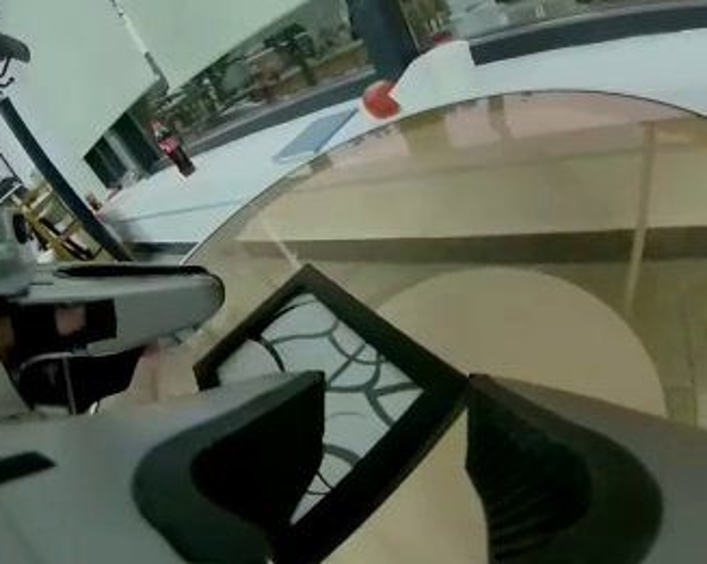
Pixel (202, 212) and pixel (199, 7): which one is nearer to the camera? Pixel (199, 7).
Give me the range from the camera to pixel (94, 251). No need to be exact. 82 in.
Depth to pixel (111, 225), please. No need to be exact. 81 in.
How far is pixel (695, 167) from where the picture was taken? No need to be exact. 7 in.
Work out how far pixel (115, 156) is from the camera's viewpoint. No need to be exact. 88 in.
I'd like the distance from the camera to pixel (364, 37). No need to be exact. 25 in.
